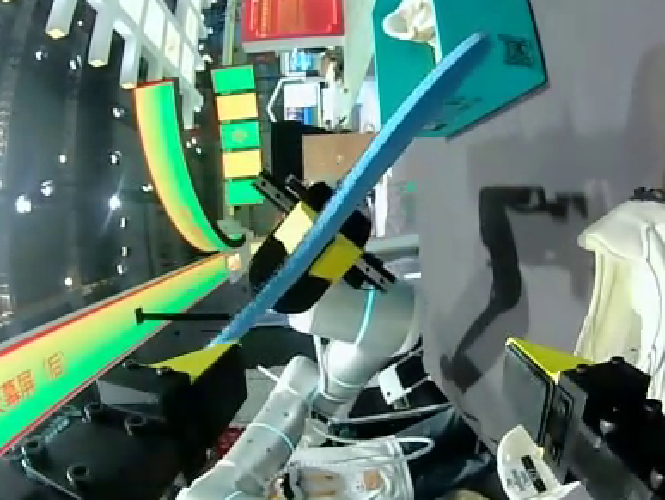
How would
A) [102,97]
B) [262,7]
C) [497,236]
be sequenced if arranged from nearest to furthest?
[497,236] → [102,97] → [262,7]

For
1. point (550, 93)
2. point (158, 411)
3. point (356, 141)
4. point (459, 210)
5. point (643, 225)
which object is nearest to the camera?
point (158, 411)

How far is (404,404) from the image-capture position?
2120 mm

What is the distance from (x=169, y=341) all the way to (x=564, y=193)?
834.3 cm

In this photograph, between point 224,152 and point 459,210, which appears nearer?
point 459,210

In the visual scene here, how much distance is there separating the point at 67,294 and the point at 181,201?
10.760 ft

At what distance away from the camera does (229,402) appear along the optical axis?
9.9cm

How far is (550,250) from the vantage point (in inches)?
15.54

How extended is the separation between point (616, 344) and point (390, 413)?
2.09 meters

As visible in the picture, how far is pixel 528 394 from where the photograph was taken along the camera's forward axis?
0.273 feet

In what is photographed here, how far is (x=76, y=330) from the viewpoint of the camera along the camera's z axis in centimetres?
512.3

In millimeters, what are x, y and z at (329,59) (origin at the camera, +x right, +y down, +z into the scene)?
(-148, -3959, 6879)

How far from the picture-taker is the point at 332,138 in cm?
481.7

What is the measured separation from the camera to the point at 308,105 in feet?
23.64

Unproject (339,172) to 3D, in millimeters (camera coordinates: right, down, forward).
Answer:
(87, -1058, 4917)

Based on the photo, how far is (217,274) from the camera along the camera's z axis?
8.86 m

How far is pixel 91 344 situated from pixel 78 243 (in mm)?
1833

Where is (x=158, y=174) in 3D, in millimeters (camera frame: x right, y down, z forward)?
(-3850, -1563, 7258)

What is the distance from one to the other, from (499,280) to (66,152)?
696.4 centimetres

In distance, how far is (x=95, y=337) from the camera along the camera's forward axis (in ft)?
18.20

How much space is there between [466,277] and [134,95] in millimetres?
8046

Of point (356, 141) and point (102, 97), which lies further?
point (102, 97)

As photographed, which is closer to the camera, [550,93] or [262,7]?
[550,93]
